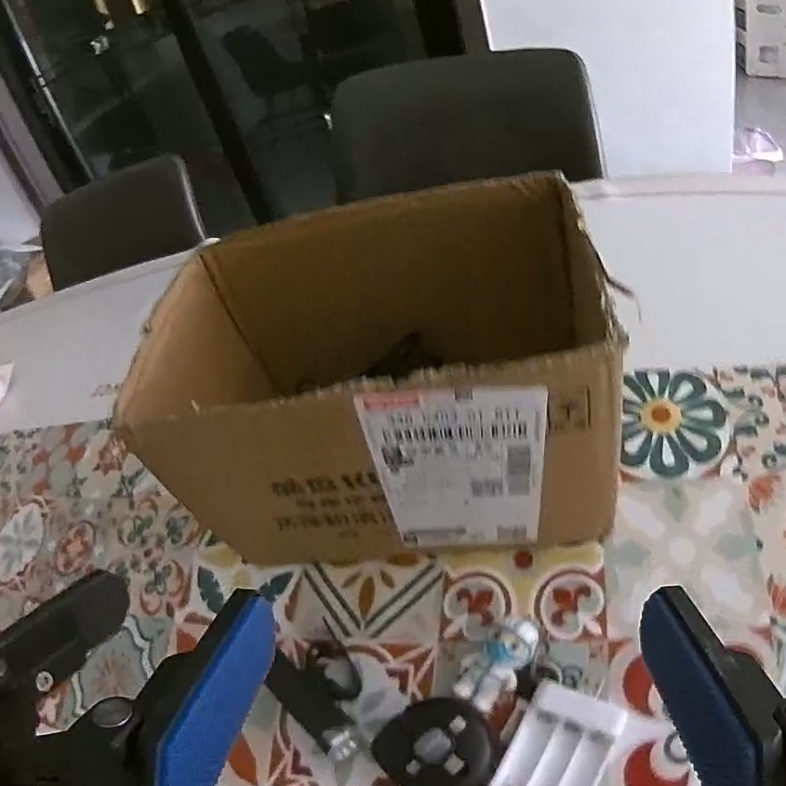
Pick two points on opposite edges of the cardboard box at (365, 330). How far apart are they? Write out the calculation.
Real span ≈ 20.4 cm
Edge pixels: (355, 204), (384, 555)
Apparent span = √((384 - 355)² + (555 - 204)²) = 352 px
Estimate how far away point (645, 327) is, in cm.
42.1
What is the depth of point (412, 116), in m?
0.70
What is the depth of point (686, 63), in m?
1.09
